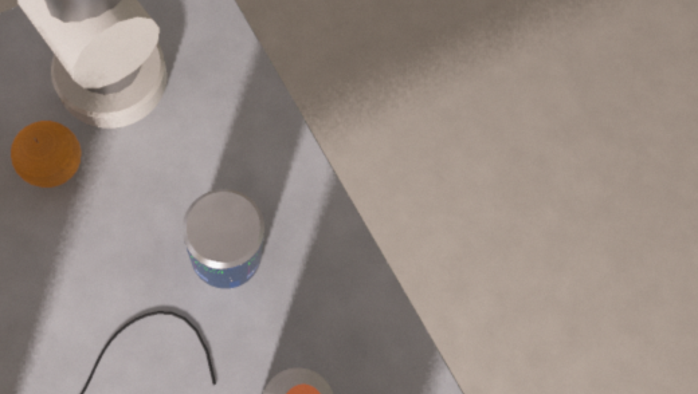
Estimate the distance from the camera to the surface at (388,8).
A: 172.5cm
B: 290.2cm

A

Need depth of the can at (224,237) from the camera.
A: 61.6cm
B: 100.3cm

A

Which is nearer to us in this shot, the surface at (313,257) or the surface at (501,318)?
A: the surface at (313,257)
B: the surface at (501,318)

A

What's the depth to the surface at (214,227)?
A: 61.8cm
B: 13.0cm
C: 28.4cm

A

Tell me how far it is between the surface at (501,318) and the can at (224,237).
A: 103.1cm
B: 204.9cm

A

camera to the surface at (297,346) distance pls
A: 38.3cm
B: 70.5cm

B

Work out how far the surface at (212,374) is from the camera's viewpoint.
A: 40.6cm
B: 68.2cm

B

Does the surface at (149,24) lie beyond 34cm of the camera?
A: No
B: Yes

B

